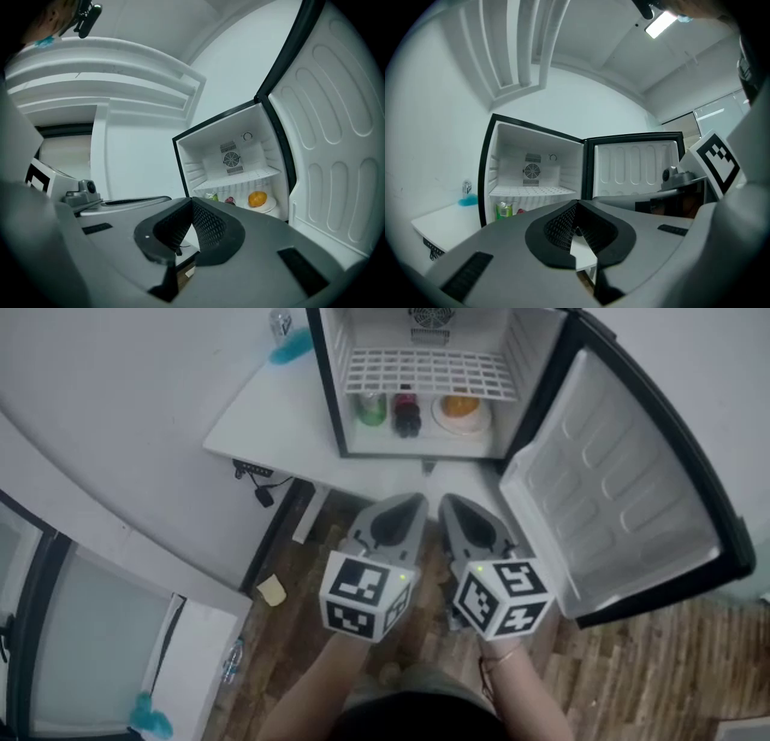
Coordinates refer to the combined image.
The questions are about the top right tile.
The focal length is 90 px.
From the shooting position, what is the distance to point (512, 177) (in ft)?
1.314

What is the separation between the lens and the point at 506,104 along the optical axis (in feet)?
2.301

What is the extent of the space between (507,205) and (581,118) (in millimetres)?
994

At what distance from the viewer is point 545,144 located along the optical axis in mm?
444

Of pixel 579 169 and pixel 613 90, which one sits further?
pixel 613 90

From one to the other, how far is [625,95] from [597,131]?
128.2cm

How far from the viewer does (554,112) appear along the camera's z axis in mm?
871

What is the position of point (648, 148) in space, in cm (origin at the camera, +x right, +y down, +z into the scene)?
(27.6, -2.5, 29.7)

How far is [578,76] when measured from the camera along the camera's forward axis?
3.720 ft

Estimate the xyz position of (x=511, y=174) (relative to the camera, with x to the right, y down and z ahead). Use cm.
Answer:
(-33.1, 9.9, 40.2)

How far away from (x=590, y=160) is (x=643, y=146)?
0.219 meters

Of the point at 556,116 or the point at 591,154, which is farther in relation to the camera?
the point at 556,116

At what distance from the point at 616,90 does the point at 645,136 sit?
65.12 inches

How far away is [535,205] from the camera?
44.9cm

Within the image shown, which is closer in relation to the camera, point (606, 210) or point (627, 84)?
point (606, 210)

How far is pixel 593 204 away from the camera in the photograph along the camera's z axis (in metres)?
0.092

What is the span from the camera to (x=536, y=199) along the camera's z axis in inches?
18.17

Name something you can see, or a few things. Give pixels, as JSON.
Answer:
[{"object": "ceiling lamp", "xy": [661, 25]}]
